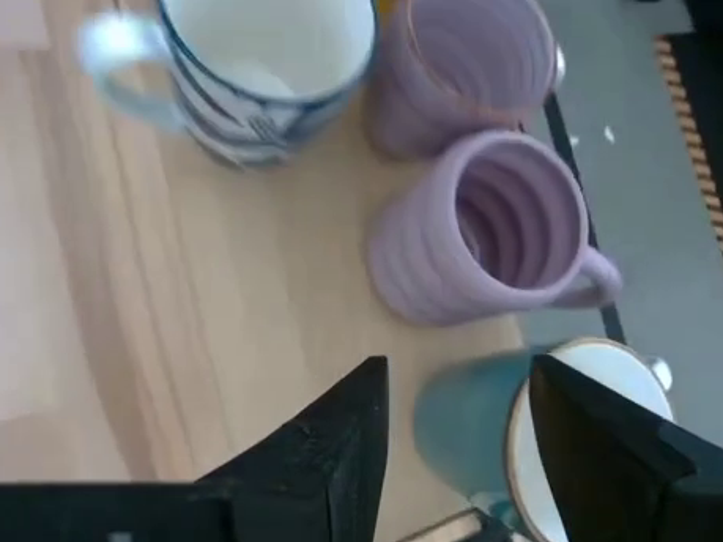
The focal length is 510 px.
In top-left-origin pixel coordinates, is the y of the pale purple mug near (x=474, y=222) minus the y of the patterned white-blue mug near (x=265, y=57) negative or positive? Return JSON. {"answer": "positive"}
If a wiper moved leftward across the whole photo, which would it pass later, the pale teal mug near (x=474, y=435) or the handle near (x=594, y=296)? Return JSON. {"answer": "the pale teal mug"}
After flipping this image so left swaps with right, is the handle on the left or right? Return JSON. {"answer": "left"}
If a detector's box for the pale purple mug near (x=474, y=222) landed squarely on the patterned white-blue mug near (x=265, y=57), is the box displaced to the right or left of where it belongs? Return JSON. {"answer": "left"}
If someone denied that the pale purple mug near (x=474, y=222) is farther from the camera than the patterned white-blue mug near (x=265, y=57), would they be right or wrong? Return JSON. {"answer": "wrong"}
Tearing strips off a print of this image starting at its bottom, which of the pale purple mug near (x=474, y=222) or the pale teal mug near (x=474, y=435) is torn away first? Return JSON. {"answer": "the pale teal mug"}
